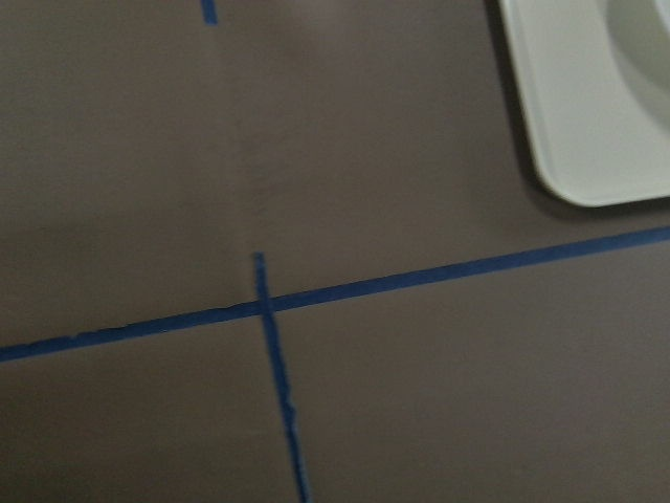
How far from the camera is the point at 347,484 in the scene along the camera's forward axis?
325 mm

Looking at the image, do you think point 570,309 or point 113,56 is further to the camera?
point 113,56

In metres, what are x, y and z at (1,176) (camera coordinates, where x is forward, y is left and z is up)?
(0.349, 0.241, 0.056)

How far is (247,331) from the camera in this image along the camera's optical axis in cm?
33.5

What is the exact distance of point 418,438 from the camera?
1.067ft

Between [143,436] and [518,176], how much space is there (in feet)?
1.026

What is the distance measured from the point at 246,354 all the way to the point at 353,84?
204 millimetres

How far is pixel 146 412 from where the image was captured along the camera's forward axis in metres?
0.332

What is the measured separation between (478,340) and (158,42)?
1.021ft

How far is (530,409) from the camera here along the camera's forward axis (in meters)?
0.324

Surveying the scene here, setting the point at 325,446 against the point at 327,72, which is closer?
the point at 325,446

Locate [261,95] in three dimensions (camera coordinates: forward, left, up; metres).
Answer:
(0.349, 0.053, 0.114)

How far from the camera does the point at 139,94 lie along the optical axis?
0.352 meters

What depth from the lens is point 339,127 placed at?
1.132 ft

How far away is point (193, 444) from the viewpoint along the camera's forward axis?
0.330 meters

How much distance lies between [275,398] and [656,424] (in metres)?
0.253

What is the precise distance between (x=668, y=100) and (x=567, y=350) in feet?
0.616

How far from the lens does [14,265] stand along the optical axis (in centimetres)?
34.3

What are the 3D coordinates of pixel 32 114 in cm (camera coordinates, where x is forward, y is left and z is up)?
(35.3, 22.0, 10.2)

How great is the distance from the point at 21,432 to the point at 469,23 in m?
0.425

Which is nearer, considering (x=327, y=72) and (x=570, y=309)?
(x=570, y=309)
